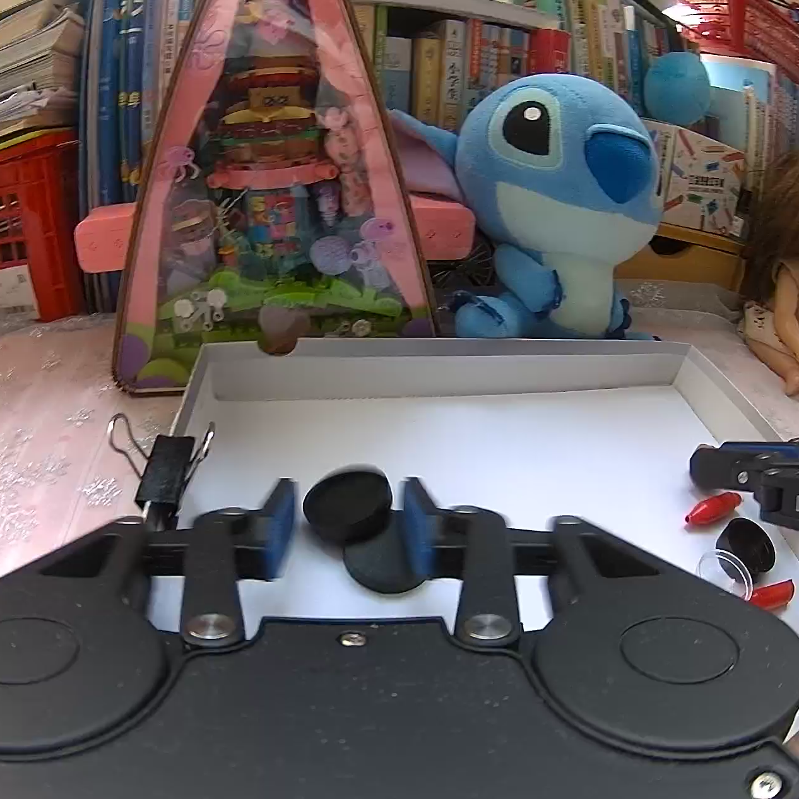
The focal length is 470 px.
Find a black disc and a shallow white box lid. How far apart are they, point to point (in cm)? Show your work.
Black disc: at (348, 506), depth ≈ 16.9 cm
Shallow white box lid: at (482, 370), depth ≈ 24.3 cm
Difference across the image ≈ 8.7 cm
Depth difference = 24.3 - 16.9 = 7.4 cm
Total distance = √(difference across the image² + depth difference²) = √(8.7² + 7.4²) = 11.4 cm
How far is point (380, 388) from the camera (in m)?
0.24
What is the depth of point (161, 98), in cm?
24.9
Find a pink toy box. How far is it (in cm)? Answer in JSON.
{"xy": [267, 187], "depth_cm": 21.4}
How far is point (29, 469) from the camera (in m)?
0.18
